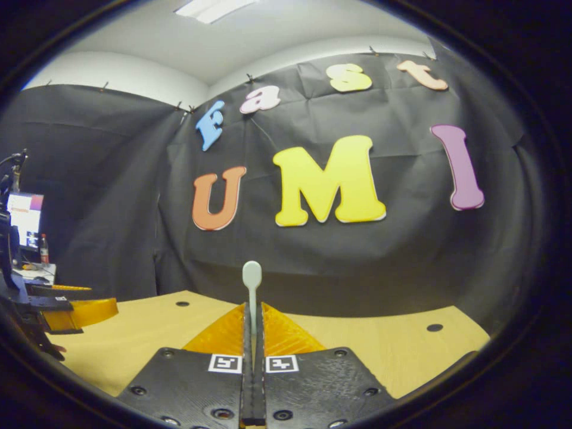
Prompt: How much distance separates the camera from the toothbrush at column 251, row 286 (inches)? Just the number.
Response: 5.2

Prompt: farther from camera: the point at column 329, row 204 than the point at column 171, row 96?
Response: no

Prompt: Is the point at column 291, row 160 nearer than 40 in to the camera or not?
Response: yes

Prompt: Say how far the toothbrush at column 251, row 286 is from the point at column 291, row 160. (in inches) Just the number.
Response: 24.3

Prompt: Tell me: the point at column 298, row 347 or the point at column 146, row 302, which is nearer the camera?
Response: point at column 298, row 347

